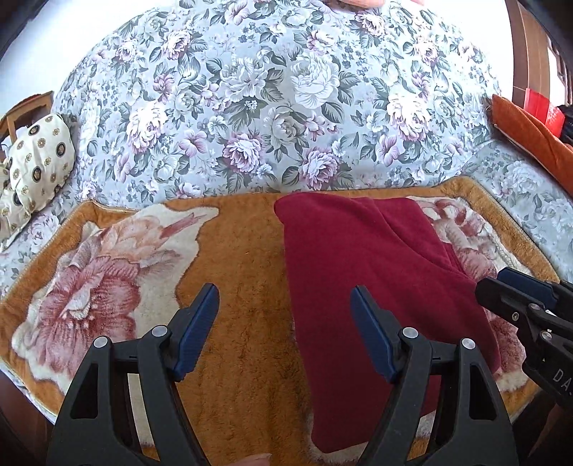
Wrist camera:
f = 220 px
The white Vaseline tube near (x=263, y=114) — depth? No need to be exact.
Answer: not in frame
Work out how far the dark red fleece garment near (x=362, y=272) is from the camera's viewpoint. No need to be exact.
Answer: 17 centimetres
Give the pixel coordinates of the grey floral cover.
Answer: (x=279, y=108)
